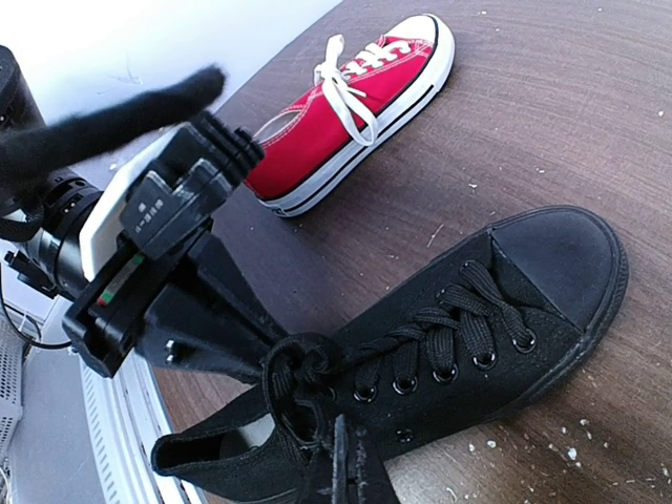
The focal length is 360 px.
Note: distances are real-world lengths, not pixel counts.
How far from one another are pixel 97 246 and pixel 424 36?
30.7cm

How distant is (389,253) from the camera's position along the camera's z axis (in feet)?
0.757

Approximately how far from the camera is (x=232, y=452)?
14.9 centimetres

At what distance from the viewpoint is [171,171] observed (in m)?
0.091

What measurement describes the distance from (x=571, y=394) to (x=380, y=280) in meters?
0.132

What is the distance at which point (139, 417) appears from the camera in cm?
26.9

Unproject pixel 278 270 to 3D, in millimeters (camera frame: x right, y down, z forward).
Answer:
(-49, 16, 274)

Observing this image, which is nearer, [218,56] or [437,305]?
[437,305]

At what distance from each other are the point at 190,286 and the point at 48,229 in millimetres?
82

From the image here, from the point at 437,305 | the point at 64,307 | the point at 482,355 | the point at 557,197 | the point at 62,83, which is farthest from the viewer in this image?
the point at 64,307

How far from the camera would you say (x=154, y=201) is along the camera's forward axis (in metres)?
0.092

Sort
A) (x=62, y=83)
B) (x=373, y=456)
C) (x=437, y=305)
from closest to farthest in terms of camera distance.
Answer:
(x=373, y=456)
(x=437, y=305)
(x=62, y=83)

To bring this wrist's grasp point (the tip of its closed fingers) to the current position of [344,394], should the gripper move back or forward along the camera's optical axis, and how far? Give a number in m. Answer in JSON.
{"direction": "forward", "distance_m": 0.042}

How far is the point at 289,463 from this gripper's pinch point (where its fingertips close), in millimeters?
56

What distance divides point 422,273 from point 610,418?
0.121 metres

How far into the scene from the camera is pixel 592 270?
0.122 m

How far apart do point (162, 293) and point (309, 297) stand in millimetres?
122

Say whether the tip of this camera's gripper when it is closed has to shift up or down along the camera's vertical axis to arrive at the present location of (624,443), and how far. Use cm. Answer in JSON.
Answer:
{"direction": "down", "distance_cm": 3.3}

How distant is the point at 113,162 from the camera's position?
0.526m

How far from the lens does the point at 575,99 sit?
21.3cm

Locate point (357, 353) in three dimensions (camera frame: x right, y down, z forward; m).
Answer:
(0.006, 0.041, 0.138)

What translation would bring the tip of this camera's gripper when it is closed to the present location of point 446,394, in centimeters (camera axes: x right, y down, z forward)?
(3.8, 0.0, 3.2)

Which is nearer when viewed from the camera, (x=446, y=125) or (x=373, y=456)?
(x=373, y=456)

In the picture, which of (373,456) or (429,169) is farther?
(429,169)

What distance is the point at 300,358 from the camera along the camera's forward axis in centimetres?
13.1

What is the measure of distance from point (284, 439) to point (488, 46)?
0.364m

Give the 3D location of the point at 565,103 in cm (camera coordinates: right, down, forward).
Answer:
(16.9, -11.0, 21.6)
